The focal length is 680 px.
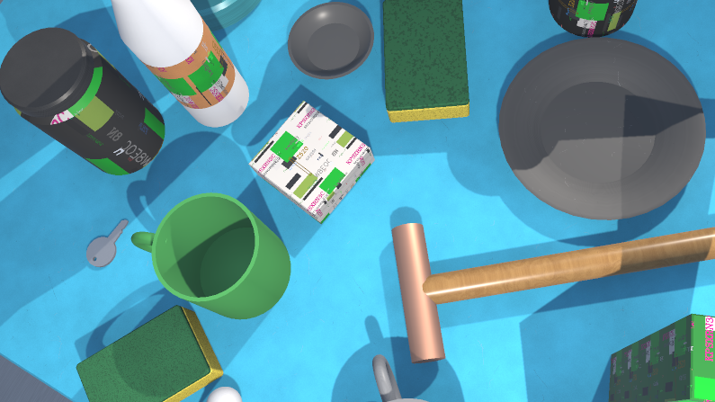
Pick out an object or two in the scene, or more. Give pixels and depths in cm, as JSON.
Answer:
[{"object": "box", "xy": [312, 161], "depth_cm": 58.5}, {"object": "sponge", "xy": [425, 58], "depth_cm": 59.7}]

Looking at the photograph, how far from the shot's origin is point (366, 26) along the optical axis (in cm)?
63.7

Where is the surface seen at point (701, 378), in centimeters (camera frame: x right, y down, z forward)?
(16.2, 8.3, 31.6)

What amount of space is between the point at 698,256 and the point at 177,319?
41.4cm

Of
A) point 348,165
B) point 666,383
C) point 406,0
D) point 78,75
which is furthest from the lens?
point 406,0

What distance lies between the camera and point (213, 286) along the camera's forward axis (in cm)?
59.2

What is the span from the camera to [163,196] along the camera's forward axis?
632 mm

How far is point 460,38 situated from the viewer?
59.7 centimetres

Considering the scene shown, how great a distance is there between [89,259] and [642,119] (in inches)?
19.86

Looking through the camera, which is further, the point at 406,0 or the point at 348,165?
the point at 406,0

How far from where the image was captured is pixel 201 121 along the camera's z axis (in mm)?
640

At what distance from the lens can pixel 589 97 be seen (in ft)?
1.930

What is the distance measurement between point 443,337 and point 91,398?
0.940ft

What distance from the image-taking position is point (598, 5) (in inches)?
21.94

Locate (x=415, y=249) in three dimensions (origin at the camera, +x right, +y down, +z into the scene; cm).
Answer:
(4.8, 3.9, 55.0)

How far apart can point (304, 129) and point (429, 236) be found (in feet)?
0.473

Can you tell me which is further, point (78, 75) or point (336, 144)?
point (336, 144)

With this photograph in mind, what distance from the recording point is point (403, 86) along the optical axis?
59.2 cm
